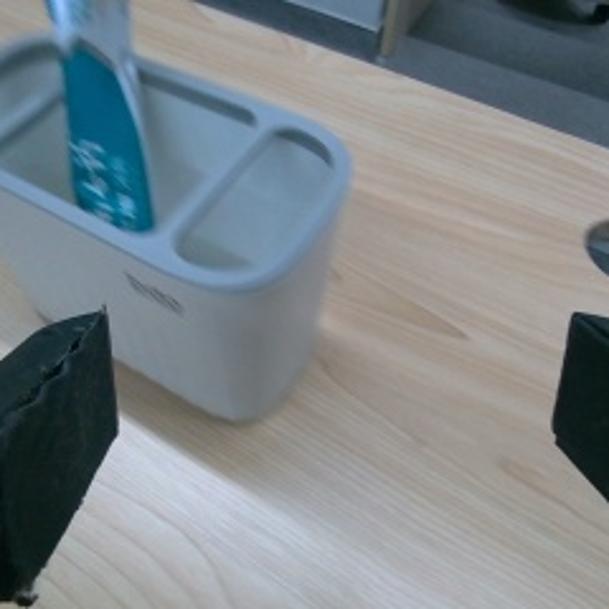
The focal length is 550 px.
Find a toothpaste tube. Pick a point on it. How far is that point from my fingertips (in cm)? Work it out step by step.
Where the fingertips would meet: at (332, 336), depth ≈ 11.2 cm
Toothpaste tube: at (92, 26), depth ≈ 17.3 cm
Forward = object depth - fingertip depth = 17.3 - 11.2 = 6.1 cm
Right of the fingertips ≈ -7.1 cm
Down from the fingertips ≈ -9.4 cm
Total distance = √(forward² + right² + down²) = √(6.1² + (-7.1)² + (-9.4)²) = 13.3 cm
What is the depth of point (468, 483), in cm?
23.8
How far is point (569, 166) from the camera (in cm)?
35.2
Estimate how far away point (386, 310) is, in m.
0.287
